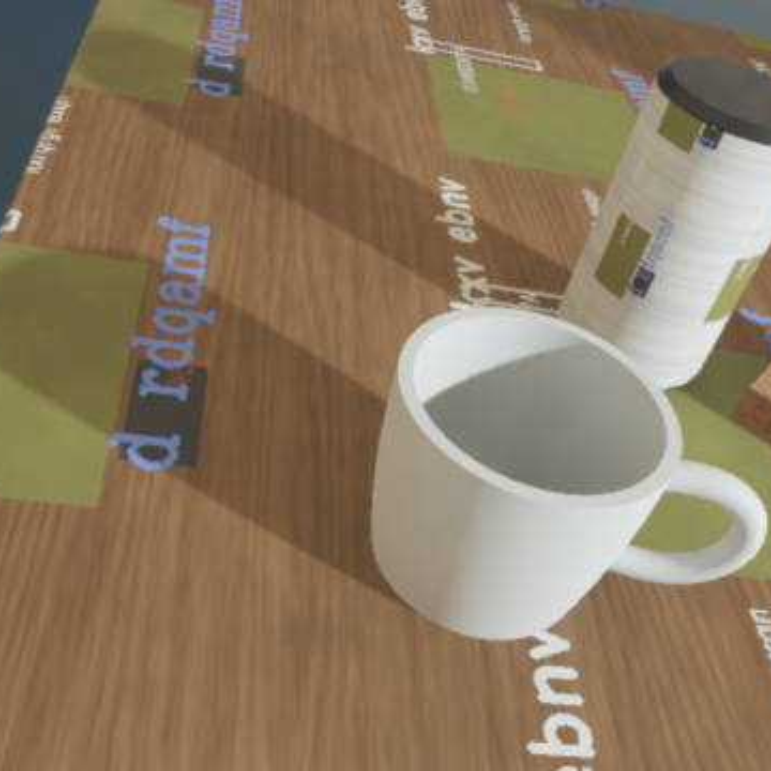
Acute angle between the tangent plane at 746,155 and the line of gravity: 0 degrees
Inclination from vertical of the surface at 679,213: 0 degrees
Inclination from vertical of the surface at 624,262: 0 degrees
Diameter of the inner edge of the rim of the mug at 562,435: 8 cm
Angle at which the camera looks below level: 39 degrees
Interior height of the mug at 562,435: 6 cm
